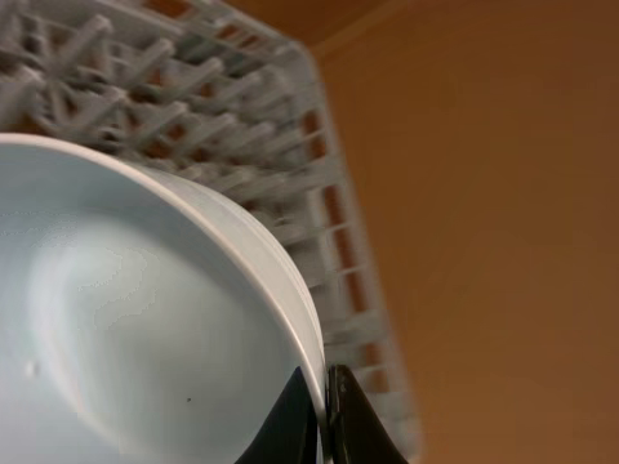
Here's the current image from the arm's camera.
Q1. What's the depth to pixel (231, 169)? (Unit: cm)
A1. 44.7 centimetres

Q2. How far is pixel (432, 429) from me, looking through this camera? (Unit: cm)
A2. 60.5 centimetres

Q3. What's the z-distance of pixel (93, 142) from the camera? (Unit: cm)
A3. 33.6 centimetres

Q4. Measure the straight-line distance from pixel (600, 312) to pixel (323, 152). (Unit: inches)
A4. 15.0 inches

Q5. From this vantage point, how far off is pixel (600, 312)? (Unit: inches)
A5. 19.1 inches

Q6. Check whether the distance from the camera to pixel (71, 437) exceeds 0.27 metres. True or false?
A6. false

